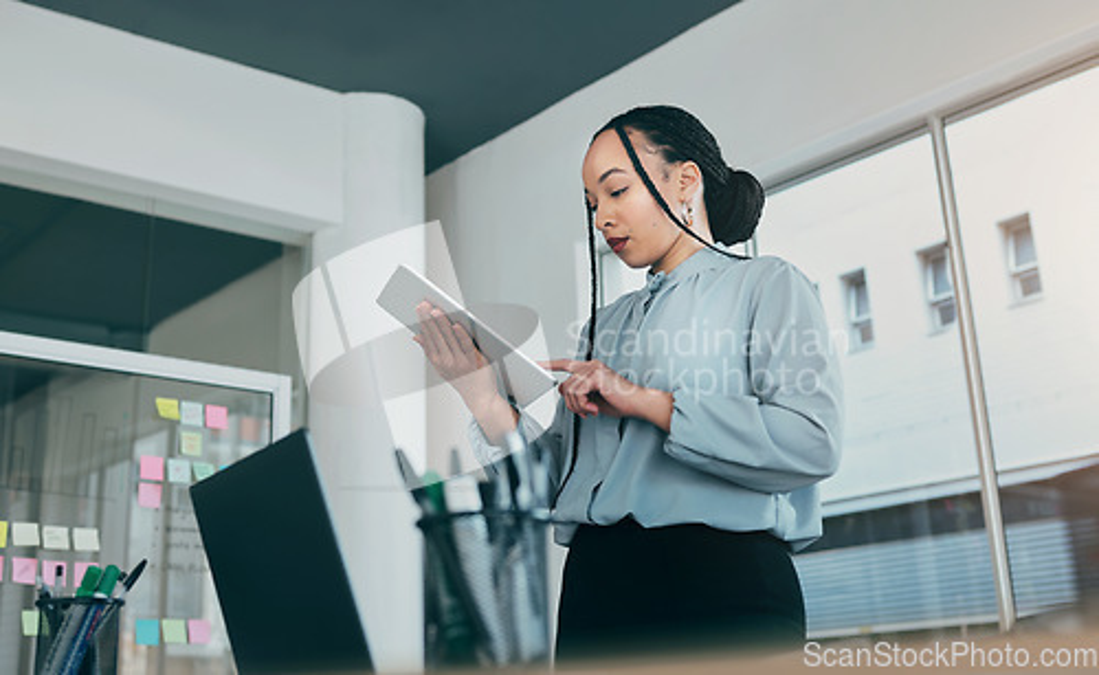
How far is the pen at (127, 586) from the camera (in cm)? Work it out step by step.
Opposite edges: (145, 558), (90, 636)
Actual size across the line of sight ≈ 13.2 cm
Size in pixels = √((145 − 90)² + (636 − 558)²) = 95 px
Focal length ≈ 1150 px
Depth = focal length × actual size / size in pixels = 1150 × 13.2 / 95 = 159.8 cm
